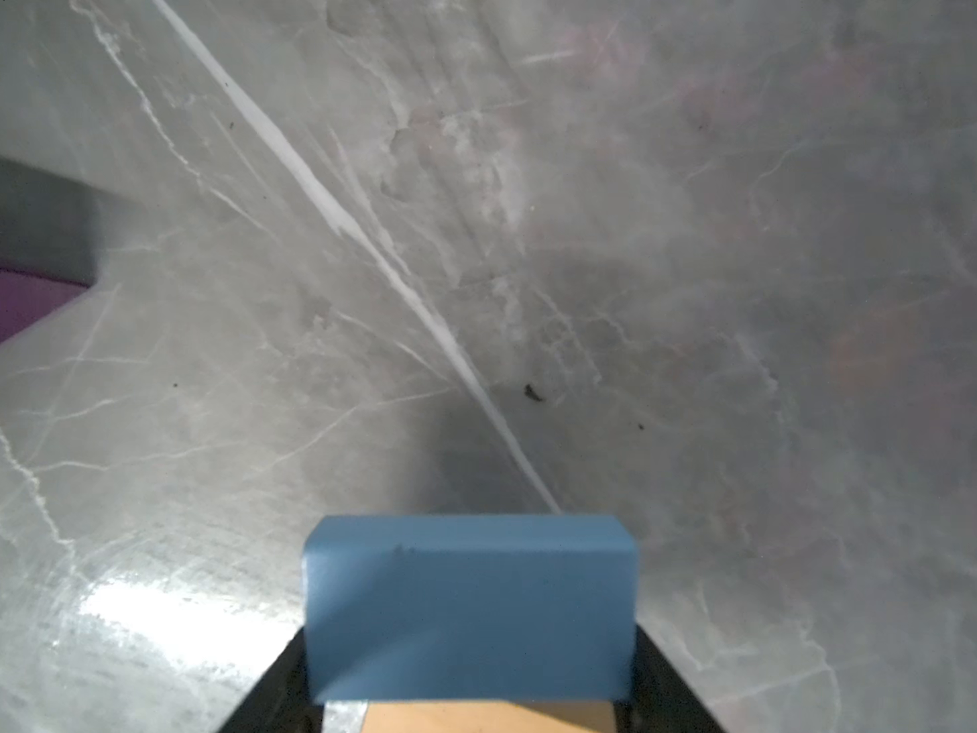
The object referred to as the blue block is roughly 5.7 centimeters long.
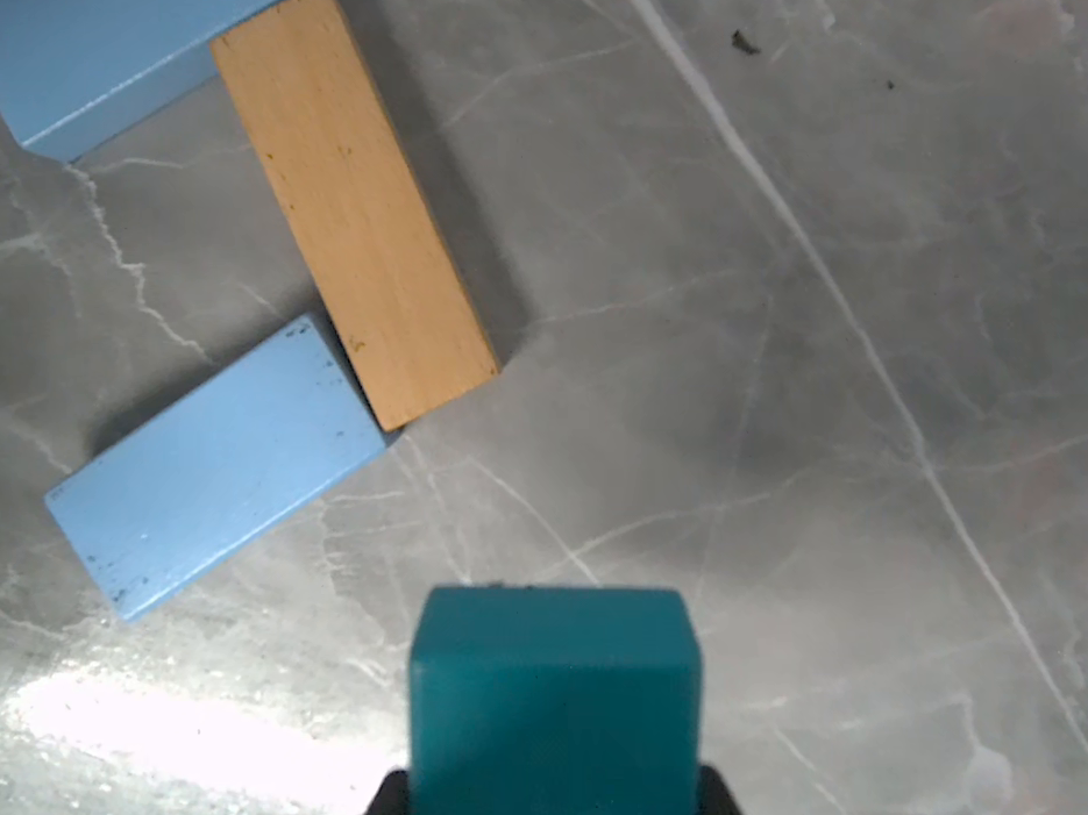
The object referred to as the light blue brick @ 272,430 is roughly 6.1 centimeters long.
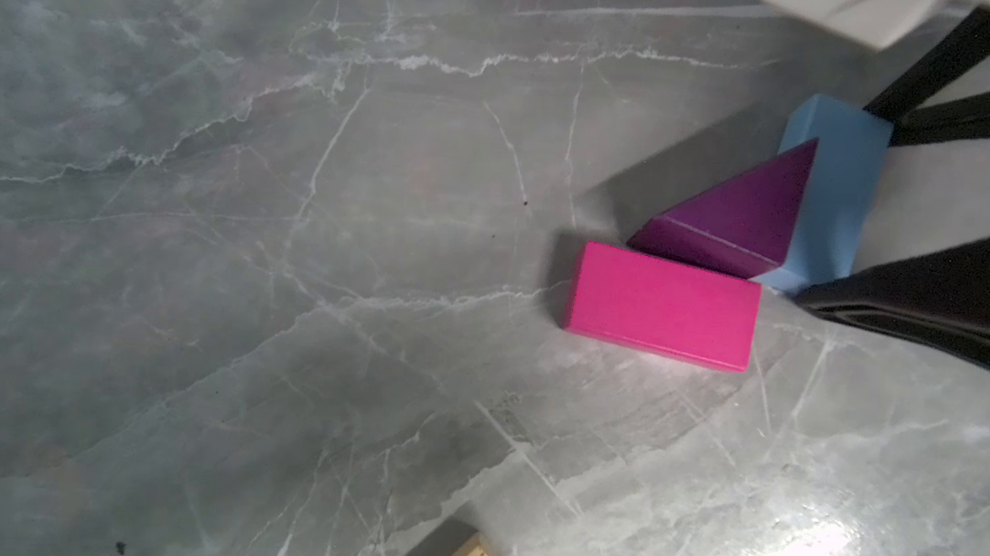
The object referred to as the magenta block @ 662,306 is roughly 6.2 centimeters long.
